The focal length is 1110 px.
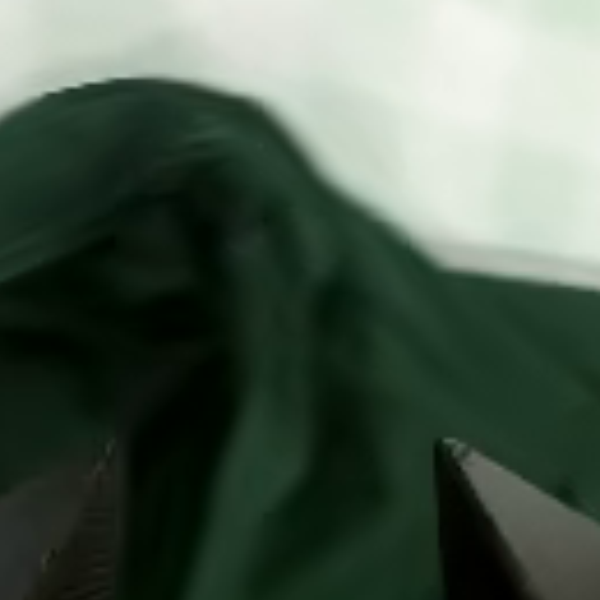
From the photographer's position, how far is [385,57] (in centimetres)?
33.5

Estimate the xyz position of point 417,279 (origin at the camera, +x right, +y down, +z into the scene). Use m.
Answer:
(0.037, -0.007, 0.349)

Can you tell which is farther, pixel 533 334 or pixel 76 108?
pixel 533 334

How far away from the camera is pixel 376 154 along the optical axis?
33.9cm

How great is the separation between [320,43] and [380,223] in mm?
58

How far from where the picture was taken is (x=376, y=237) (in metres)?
0.339

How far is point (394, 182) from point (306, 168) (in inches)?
1.37

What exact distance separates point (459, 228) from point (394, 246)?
0.093 ft

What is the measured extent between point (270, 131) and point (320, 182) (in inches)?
0.93

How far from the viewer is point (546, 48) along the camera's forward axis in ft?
1.215

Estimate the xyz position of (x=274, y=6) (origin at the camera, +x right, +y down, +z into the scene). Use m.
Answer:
(-0.007, -0.083, 0.313)

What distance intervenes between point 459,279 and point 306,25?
9.7 cm

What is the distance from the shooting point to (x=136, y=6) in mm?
291

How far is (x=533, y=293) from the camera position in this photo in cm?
38.1

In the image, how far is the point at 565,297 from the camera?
389 millimetres

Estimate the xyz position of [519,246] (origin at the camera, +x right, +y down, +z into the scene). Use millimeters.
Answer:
(74, -18, 377)

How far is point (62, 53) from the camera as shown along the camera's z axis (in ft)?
0.925

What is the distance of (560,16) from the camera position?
1.220ft

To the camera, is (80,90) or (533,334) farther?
(533,334)

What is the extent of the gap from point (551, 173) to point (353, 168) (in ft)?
0.273
